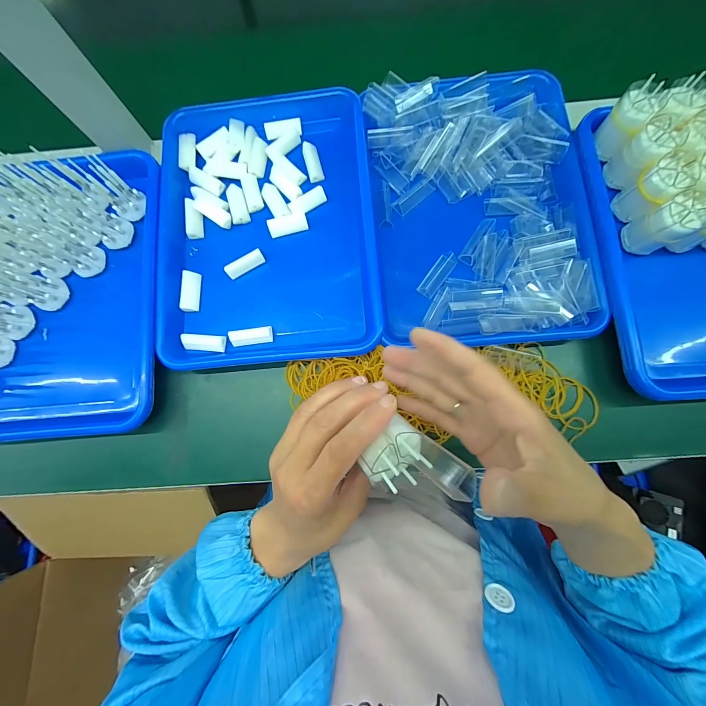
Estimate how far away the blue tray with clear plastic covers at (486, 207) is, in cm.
35.3
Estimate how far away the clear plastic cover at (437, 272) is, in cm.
35.6
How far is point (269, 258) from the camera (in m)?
0.350
